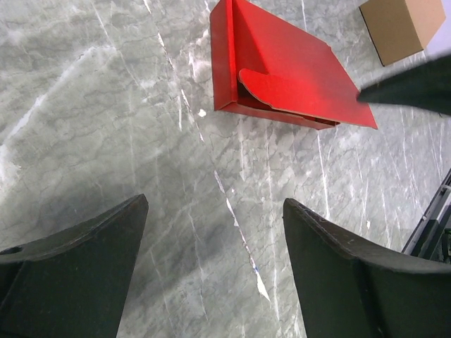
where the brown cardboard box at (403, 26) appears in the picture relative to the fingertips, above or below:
above
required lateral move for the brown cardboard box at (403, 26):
right
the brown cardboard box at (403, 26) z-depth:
36 cm
